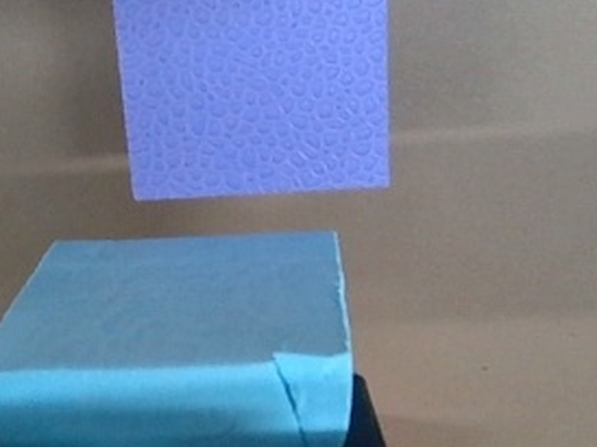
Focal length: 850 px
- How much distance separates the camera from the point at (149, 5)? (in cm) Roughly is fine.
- The depth is 18 centimeters.
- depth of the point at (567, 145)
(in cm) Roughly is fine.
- Roughly 26 centimeters.
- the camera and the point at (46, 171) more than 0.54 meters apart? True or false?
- false
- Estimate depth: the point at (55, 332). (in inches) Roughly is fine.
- Close to 6 inches.
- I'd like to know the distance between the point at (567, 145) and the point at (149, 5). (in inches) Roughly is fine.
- It comes to 6 inches.
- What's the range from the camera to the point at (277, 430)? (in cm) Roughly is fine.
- It's roughly 14 centimeters from the lens.
